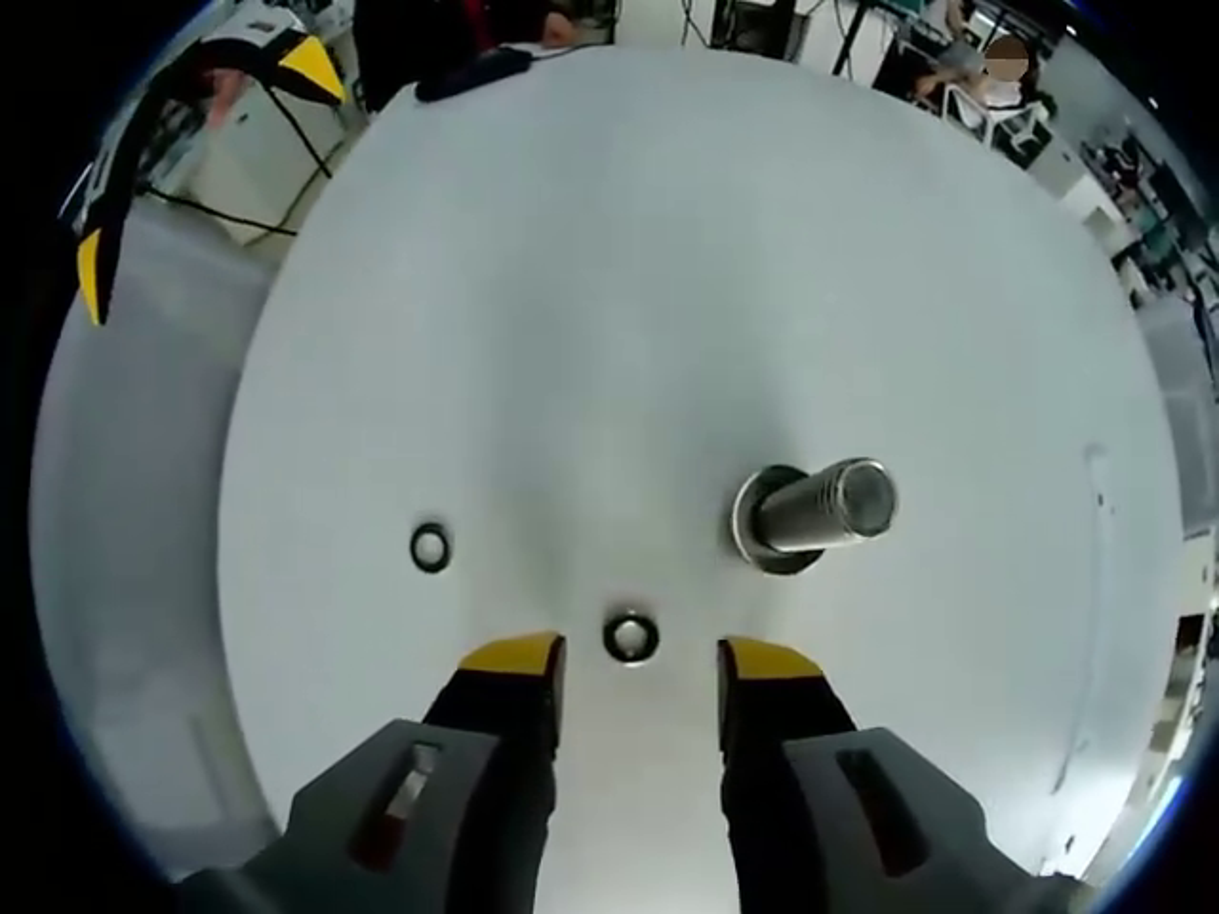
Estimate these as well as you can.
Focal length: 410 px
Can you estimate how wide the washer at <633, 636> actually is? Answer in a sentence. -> It measures about 1.9 centimetres.
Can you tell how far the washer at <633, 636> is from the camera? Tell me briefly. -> Roughly 13.1 centimetres.
